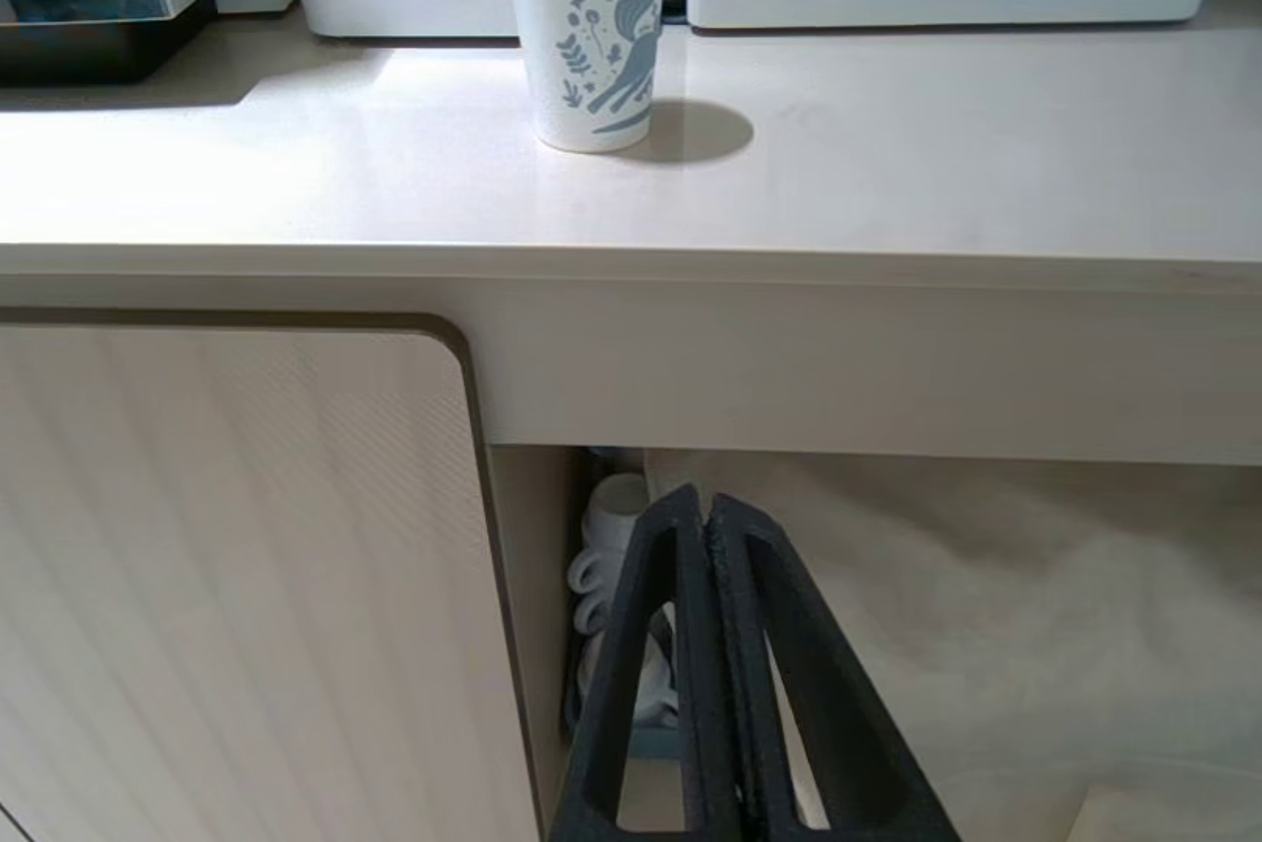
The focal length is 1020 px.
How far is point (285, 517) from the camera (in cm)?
51.2
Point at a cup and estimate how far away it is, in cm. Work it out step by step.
Position in the image: (571, 86)
Opposite edges: (528, 73), (654, 73)
Span in the image = 654 - 528 = 126 px
True span ≈ 5.5 cm
Depth = focal length × true span / span in the image = 1020 × 5.5 / 126 = 44.5 cm
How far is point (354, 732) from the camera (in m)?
0.646
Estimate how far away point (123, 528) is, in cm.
52.7
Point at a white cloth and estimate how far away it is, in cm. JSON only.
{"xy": [1242, 677], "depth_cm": 68.9}
